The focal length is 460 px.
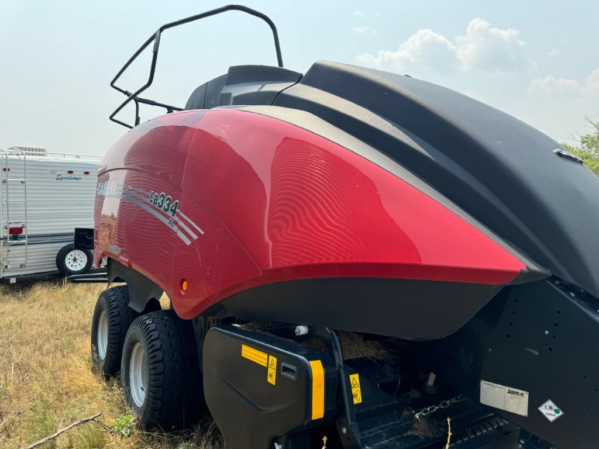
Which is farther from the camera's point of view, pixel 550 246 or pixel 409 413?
pixel 409 413

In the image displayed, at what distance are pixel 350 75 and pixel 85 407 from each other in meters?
2.96

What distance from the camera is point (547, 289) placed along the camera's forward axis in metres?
1.59

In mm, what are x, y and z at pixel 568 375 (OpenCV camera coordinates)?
(922, 517, 1583)

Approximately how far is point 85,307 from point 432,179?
616 centimetres

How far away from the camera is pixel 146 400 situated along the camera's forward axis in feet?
9.23

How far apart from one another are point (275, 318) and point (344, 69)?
1.28 m

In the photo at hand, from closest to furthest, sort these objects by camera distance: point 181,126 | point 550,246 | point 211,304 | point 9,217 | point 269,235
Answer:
1. point 550,246
2. point 269,235
3. point 211,304
4. point 181,126
5. point 9,217

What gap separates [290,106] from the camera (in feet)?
7.86

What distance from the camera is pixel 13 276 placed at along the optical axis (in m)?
8.70

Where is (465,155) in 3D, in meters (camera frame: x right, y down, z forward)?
(0.66, -0.27, 1.83)

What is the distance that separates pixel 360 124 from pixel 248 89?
1.00 meters

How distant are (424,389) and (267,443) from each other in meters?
0.77

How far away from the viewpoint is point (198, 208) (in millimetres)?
2367

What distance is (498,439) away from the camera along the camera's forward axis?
6.96ft

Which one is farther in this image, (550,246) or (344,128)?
(344,128)

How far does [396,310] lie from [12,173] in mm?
9054

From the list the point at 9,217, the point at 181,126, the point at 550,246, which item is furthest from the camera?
the point at 9,217

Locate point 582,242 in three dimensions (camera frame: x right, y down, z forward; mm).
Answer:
(1006, 63, 1642)

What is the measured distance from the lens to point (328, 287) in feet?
5.80

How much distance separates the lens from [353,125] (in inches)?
81.8

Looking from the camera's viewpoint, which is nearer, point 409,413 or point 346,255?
point 346,255

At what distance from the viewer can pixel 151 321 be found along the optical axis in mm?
3008
